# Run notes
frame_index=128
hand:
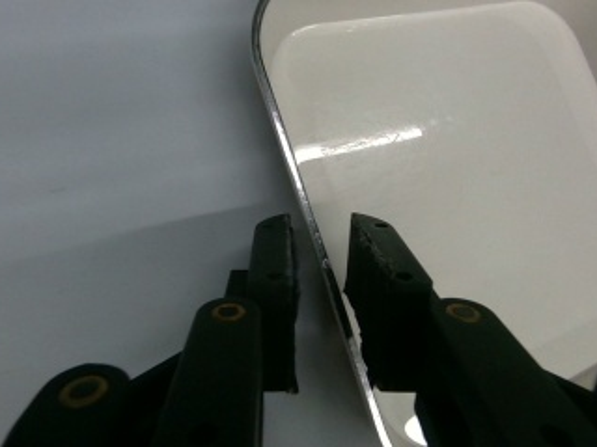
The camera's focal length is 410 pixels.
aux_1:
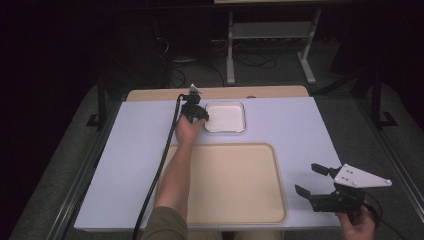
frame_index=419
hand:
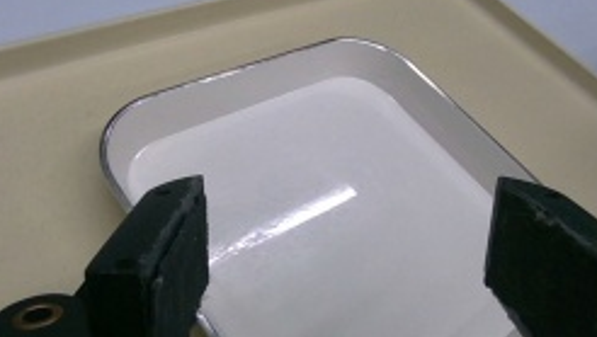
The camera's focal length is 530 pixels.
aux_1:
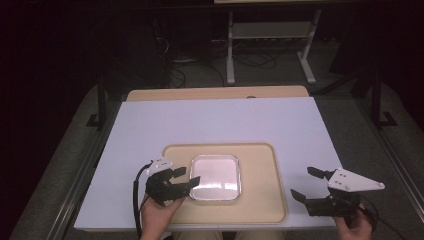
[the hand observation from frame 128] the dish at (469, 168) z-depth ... 0.158 m
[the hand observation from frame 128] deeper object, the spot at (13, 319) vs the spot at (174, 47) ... the spot at (174, 47)
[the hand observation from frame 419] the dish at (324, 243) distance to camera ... 0.201 m
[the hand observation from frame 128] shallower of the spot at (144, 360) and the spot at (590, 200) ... the spot at (144, 360)
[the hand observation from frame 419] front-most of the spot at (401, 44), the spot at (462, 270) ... the spot at (462, 270)
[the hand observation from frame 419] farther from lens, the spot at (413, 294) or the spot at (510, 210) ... the spot at (413, 294)
